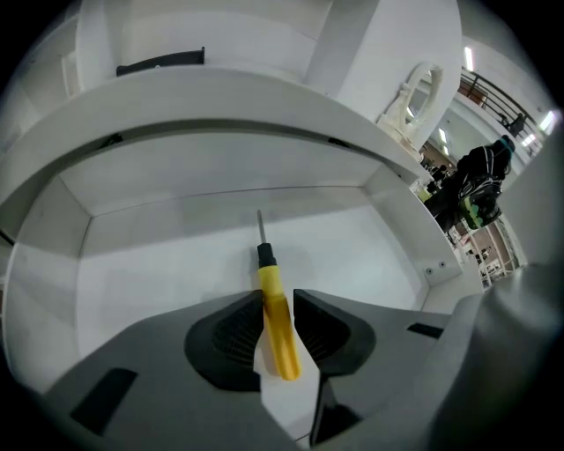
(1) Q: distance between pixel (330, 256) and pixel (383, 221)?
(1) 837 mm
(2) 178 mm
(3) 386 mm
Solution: (2) 178 mm
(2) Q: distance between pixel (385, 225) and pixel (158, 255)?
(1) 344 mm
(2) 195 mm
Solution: (1) 344 mm
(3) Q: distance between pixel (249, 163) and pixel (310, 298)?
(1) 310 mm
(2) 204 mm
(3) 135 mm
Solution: (3) 135 mm
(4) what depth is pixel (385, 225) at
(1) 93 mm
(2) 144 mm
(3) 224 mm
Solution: (3) 224 mm
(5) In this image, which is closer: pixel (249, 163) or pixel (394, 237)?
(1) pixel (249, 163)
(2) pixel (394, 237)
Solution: (1) pixel (249, 163)
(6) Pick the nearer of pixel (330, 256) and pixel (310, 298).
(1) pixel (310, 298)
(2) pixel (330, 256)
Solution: (1) pixel (310, 298)
